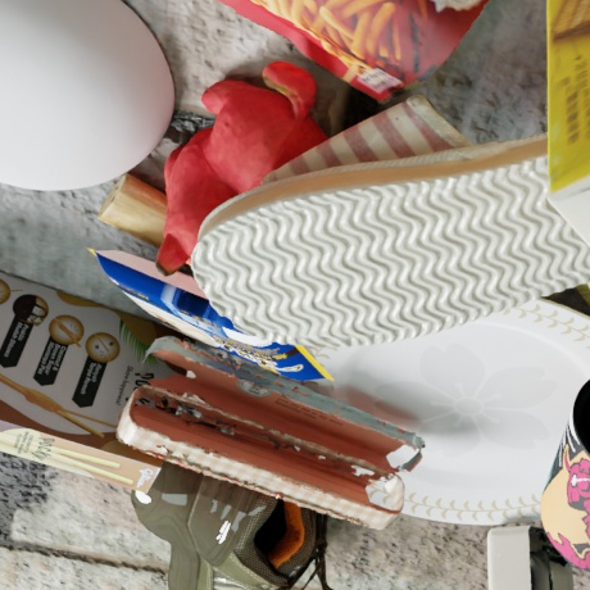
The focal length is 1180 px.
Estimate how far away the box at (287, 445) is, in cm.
71.5
